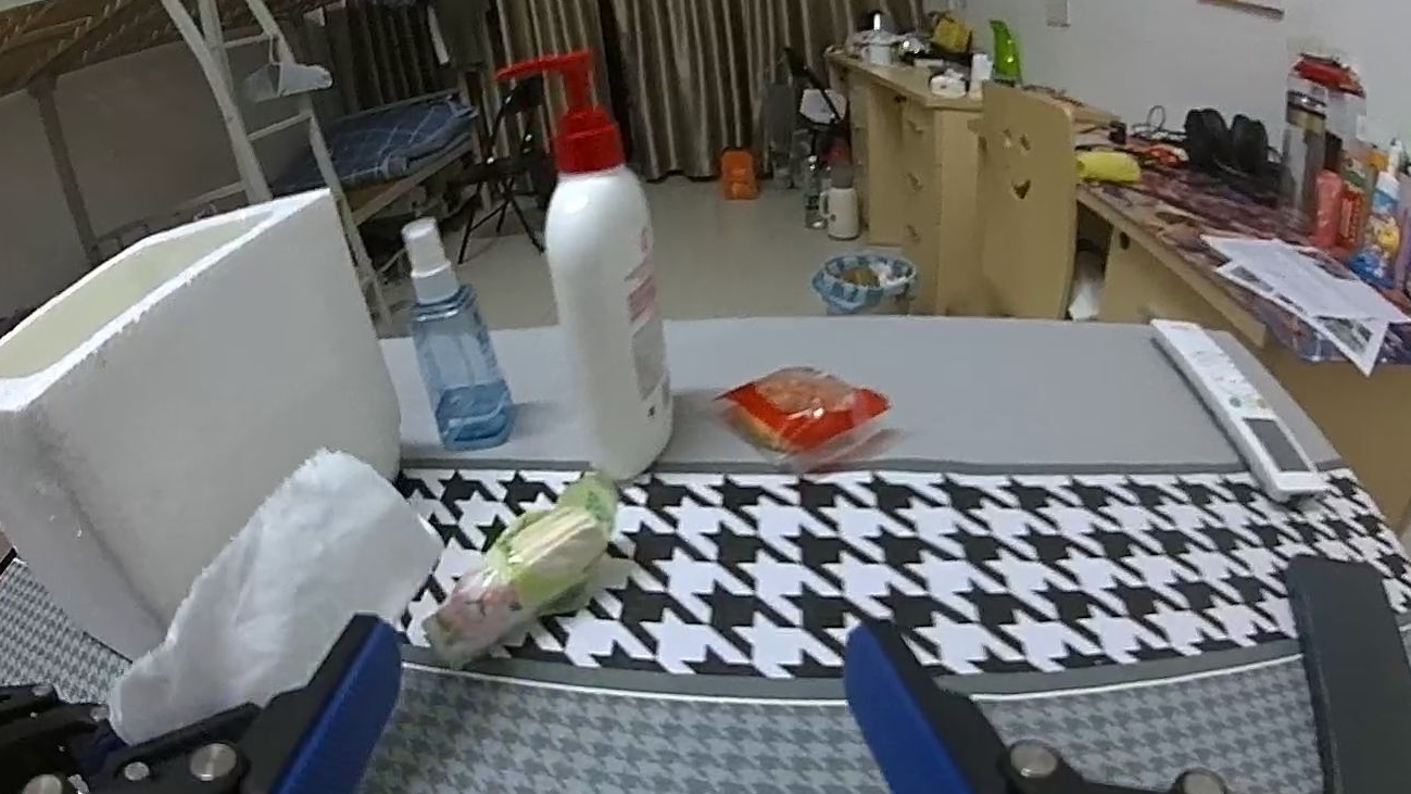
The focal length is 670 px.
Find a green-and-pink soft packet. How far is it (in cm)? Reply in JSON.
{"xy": [533, 554], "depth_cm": 24.6}
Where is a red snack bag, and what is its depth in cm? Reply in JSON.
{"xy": [805, 407], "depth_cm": 31.8}
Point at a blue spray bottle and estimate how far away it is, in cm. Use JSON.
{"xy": [457, 358], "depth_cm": 34.6}
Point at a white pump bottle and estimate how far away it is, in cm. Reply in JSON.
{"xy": [609, 315], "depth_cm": 27.9}
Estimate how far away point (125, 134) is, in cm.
201.0
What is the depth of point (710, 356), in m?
0.417
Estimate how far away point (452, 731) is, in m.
0.226
